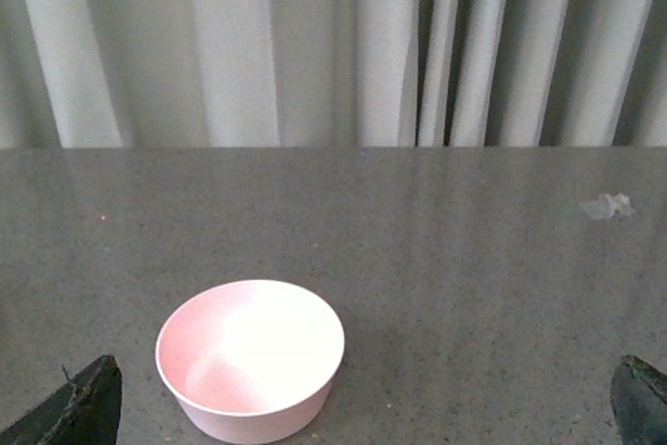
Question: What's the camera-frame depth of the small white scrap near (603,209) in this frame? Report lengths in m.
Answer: 0.612 metres.

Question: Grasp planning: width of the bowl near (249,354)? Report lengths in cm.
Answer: 12.1 centimetres.

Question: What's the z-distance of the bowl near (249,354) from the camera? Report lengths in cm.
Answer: 43.7 centimetres.

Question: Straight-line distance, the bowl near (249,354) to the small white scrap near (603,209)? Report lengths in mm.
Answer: 405 millimetres.

